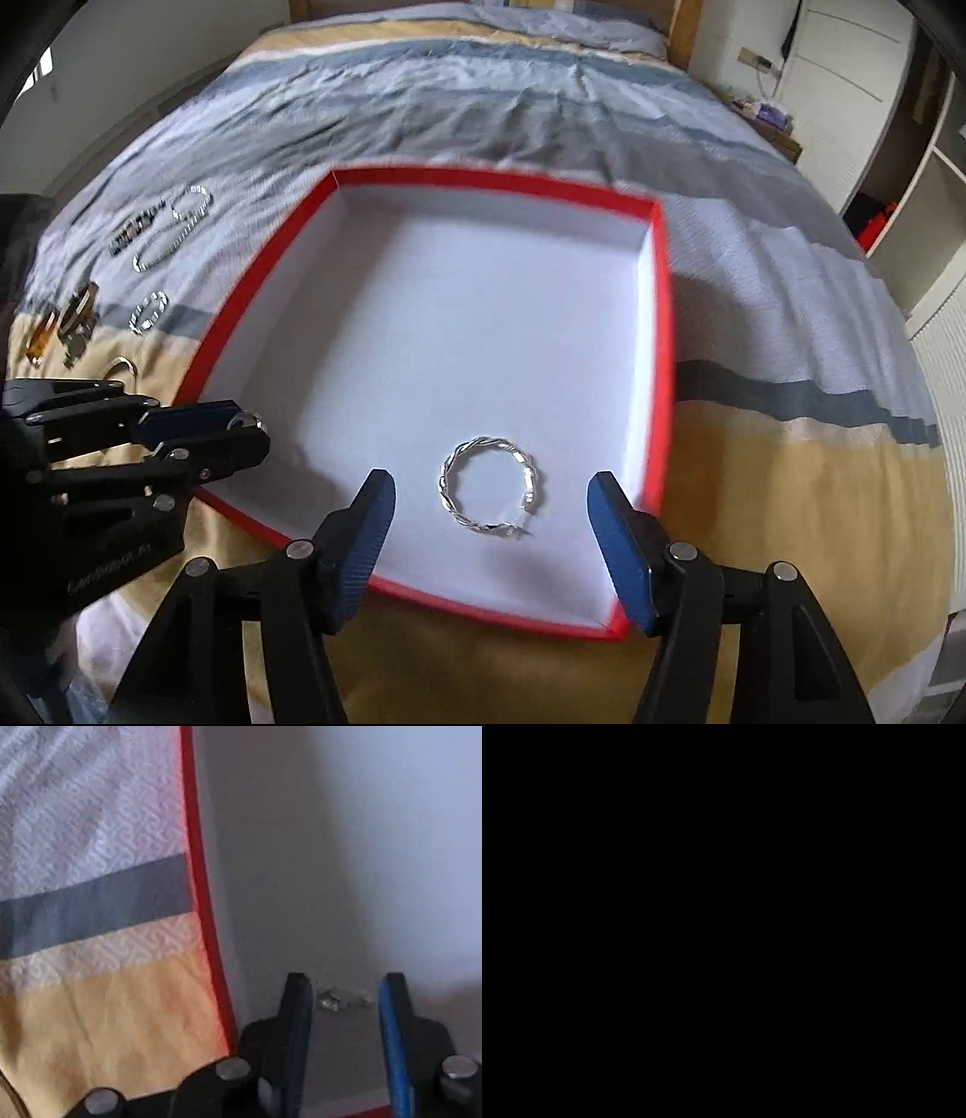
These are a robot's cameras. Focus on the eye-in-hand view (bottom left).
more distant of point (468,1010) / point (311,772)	point (311,772)
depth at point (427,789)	0.16 meters
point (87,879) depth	0.16 meters
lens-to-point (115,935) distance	0.15 meters
